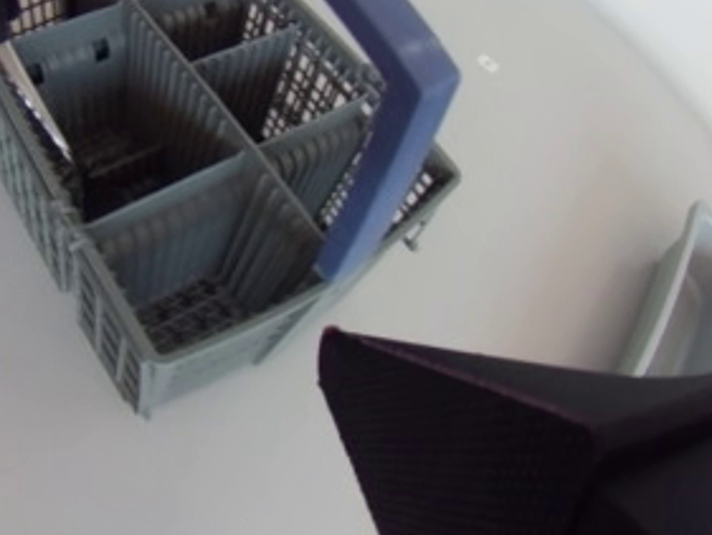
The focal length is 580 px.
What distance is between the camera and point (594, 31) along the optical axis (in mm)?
596

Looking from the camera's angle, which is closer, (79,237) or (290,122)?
(79,237)

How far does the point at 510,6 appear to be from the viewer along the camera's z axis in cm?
54.8

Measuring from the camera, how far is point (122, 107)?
0.279m

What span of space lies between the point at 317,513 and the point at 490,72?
0.377 metres

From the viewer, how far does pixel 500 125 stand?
45.2cm

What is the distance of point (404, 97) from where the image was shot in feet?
0.431

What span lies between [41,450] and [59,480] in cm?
1.8

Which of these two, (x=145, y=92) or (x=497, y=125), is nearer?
(x=145, y=92)

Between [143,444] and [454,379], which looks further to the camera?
[143,444]

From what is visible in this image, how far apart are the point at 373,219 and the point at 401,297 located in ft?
0.606

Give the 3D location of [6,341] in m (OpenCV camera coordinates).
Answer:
(-0.174, 0.042, 0.253)

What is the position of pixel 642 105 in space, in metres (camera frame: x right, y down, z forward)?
(0.328, -0.156, 0.562)

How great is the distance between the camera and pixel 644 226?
0.472 metres

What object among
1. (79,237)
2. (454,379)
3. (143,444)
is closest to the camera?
(454,379)

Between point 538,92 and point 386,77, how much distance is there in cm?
41.0

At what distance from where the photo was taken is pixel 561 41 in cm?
55.4

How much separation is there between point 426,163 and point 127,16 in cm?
15.2

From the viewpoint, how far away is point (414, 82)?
12.7 cm

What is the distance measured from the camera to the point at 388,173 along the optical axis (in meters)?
0.151

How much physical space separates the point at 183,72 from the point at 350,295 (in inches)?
6.57

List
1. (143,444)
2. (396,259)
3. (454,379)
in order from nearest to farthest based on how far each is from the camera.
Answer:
(454,379), (143,444), (396,259)

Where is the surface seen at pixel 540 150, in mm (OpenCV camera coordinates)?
(159, -89, 458)
